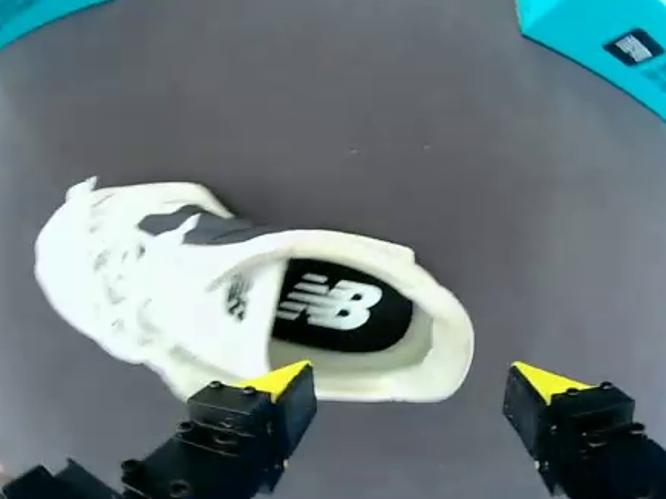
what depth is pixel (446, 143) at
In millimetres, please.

~224 mm

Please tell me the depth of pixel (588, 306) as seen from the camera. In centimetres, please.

~23.9 cm

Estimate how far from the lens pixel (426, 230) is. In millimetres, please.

~226 mm

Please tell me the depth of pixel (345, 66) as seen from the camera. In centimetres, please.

~21.7 cm

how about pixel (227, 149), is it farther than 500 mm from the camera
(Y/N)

N

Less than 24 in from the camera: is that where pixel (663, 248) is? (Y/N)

Y

